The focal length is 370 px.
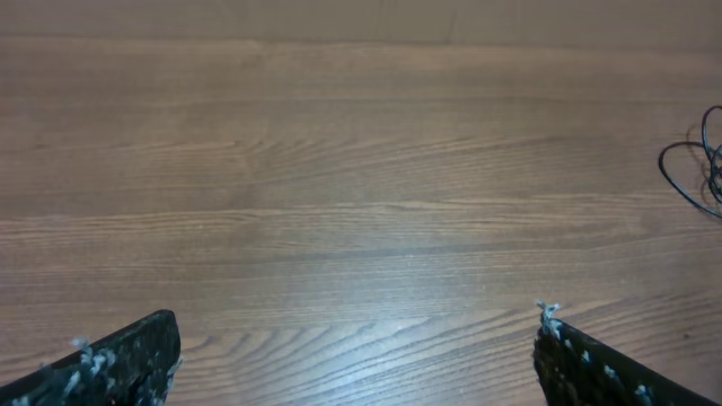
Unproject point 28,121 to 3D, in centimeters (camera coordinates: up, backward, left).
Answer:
(12.0, -52.8, 48.6)

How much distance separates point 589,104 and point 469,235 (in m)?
0.400

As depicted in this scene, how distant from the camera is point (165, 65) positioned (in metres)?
0.621

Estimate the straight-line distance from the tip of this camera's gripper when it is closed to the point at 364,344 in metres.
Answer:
0.340

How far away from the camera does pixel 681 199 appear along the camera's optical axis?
575mm

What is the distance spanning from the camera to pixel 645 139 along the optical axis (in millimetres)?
641

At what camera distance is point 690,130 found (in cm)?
66.7

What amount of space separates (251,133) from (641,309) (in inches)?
23.20

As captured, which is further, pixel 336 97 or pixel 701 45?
pixel 701 45

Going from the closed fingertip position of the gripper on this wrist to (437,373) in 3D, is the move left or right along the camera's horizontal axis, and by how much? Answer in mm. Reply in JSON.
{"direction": "right", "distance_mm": 84}

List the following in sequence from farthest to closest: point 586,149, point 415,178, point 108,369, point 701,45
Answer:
point 701,45, point 586,149, point 415,178, point 108,369

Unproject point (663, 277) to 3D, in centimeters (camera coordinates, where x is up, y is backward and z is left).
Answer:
(-10.1, -49.5, -41.2)

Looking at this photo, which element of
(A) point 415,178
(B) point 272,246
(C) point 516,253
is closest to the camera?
(B) point 272,246

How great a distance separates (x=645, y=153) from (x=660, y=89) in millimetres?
209

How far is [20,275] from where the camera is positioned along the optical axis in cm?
41.2

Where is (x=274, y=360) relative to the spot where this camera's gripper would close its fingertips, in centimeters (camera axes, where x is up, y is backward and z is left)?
(-13.5, -29.7, 9.3)

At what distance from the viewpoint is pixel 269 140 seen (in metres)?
0.554

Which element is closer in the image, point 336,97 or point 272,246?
point 272,246

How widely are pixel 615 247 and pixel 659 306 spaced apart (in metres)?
0.088

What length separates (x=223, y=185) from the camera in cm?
50.4

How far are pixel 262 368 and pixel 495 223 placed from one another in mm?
352

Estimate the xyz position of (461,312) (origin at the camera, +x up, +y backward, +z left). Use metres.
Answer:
(-0.132, -0.442, -0.120)

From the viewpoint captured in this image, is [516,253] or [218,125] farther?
[218,125]

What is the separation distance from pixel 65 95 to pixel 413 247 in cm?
57.9

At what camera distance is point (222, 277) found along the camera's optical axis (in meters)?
0.435

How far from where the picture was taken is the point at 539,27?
2.415 feet

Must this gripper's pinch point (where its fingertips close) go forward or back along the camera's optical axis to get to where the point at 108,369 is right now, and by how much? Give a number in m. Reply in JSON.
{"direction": "back", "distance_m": 0.025}
